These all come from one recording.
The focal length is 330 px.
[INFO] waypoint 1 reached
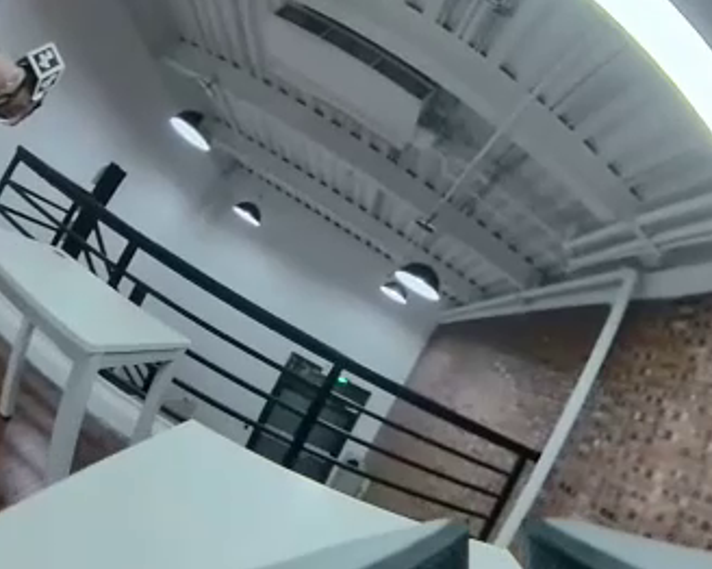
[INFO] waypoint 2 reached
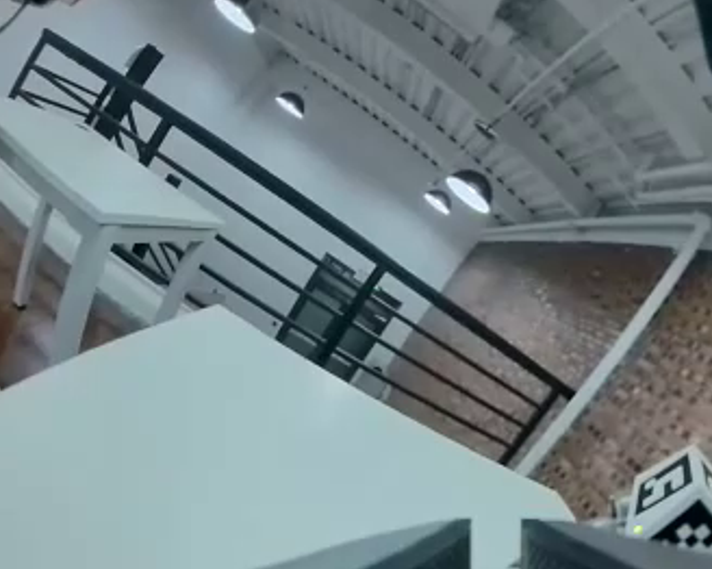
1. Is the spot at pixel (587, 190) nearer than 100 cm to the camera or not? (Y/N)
N.
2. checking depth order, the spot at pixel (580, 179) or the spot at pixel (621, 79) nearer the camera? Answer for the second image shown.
spot at pixel (621, 79)
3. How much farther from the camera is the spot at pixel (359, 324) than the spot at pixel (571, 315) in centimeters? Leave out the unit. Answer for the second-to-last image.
300
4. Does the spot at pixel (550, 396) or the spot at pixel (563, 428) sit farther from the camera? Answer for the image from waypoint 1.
spot at pixel (550, 396)
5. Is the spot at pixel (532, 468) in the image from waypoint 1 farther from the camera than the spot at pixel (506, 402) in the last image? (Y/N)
N.
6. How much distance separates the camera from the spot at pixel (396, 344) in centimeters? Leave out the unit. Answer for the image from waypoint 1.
542
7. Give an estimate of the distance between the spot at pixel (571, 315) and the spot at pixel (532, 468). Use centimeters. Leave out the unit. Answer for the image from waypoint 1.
138
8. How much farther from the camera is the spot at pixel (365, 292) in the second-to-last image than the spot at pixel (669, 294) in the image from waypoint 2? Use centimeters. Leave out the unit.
403
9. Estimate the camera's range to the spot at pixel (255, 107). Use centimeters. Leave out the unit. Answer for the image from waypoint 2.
512
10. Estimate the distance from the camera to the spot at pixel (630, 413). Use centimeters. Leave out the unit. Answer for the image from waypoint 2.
124
